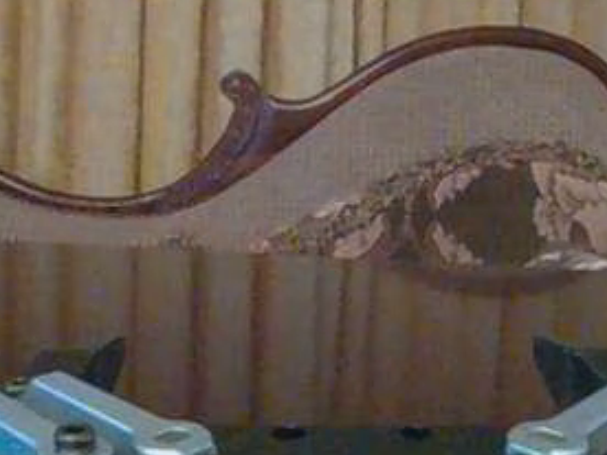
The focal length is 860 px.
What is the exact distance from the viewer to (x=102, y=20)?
2.150 metres

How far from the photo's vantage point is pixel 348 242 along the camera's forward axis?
1.418 metres

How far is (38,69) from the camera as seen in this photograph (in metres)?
2.166

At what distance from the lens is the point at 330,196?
1588 millimetres

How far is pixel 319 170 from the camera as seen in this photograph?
1629 mm

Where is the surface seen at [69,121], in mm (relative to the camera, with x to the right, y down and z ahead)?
(-604, -274, 2200)

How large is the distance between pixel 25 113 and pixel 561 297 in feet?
6.435

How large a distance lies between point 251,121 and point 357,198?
35.2cm

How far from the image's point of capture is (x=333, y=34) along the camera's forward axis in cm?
211.8

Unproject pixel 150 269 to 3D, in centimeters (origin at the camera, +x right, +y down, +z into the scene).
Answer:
(-8.3, 2.2, 47.1)

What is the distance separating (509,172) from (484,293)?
3.179ft

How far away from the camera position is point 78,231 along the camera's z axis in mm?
1614

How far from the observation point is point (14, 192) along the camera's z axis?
1.695m

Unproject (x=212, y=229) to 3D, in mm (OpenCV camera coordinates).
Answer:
(-172, 2, 1629)

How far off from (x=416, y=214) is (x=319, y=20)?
85.8 centimetres

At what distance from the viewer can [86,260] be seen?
487mm
